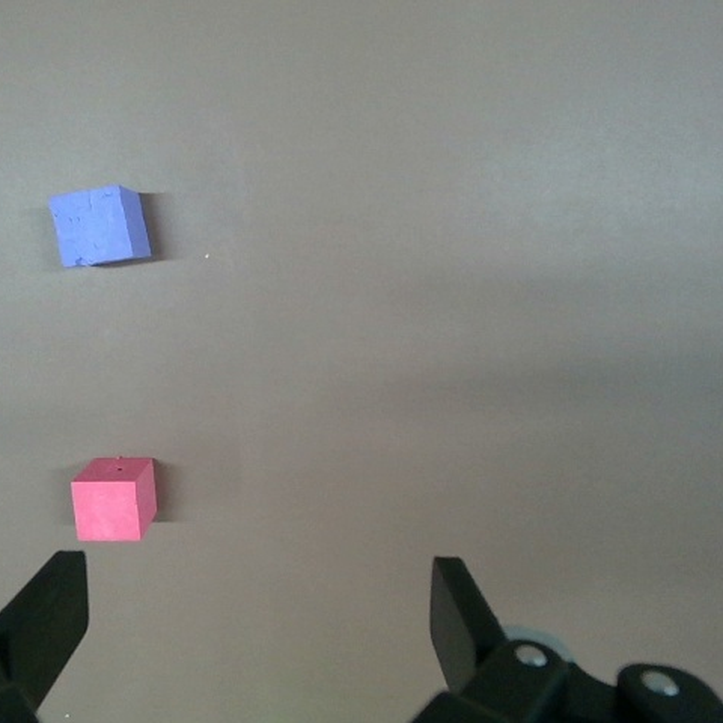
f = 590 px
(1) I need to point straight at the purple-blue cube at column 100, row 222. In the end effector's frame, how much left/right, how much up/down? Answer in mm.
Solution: left: 154, up: 155
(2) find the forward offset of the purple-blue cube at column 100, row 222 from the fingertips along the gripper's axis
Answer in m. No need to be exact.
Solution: 0.33
